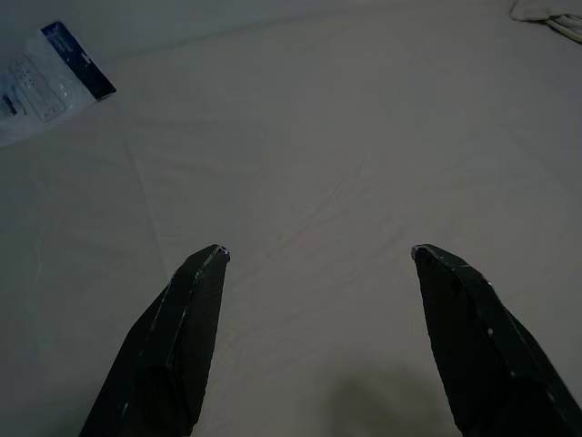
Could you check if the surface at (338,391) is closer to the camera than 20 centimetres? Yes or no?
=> No
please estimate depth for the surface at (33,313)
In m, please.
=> 0.414 metres
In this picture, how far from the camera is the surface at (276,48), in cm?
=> 80.0 centimetres
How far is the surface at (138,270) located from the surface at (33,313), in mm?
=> 122 millimetres
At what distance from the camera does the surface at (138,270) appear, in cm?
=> 43.4 centimetres
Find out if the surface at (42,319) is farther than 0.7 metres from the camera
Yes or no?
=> No
